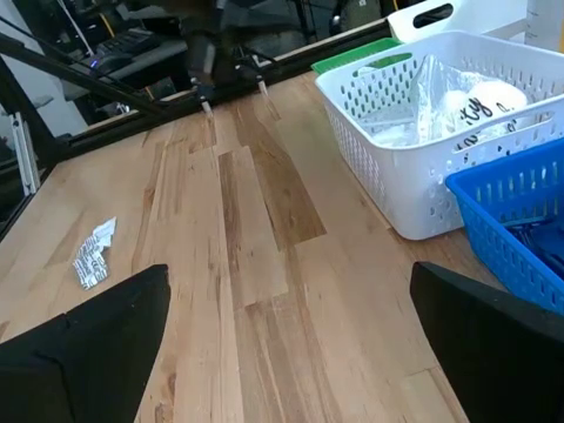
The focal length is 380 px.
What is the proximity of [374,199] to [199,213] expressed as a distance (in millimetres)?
187

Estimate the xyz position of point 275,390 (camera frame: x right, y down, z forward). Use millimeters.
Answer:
(-4, 106, 224)

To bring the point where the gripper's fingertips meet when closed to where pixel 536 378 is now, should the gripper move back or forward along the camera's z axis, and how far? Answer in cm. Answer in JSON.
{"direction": "back", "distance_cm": 4.2}

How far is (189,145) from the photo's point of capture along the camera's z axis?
0.58 metres

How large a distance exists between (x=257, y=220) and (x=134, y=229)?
15.2cm

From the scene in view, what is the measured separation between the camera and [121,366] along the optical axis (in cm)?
7.5

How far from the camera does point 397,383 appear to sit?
209mm

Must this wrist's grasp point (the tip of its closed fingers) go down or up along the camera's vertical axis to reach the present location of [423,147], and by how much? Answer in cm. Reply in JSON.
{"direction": "up", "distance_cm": 5.7}

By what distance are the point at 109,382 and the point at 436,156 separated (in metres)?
0.22

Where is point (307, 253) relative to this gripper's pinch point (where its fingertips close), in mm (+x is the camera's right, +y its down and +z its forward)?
(16, 15, 202)

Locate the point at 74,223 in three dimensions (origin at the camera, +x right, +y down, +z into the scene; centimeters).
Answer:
(-26.9, 1.6, 47.4)

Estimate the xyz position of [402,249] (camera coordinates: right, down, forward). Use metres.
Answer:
(0.089, 0.028, 0.286)

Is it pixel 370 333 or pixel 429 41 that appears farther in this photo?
pixel 429 41

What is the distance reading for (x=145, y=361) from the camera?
0.09 m

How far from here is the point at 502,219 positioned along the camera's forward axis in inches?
10.26

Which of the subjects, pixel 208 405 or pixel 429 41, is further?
pixel 429 41

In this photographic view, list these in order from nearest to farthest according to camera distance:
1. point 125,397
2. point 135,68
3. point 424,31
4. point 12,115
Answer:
point 125,397, point 424,31, point 12,115, point 135,68

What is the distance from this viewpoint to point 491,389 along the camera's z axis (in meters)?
0.08

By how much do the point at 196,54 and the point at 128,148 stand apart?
1.161ft

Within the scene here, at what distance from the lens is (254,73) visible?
687 mm

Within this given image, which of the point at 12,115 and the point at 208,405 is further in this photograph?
the point at 12,115

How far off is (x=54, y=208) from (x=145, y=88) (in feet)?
1.95

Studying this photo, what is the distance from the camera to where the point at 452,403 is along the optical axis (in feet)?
0.64

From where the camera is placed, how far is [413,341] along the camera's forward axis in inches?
8.91

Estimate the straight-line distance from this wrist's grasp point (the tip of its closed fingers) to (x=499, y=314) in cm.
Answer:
5.1

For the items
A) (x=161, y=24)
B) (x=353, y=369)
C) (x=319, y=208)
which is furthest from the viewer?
(x=161, y=24)

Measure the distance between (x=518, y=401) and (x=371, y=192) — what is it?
26.5 centimetres
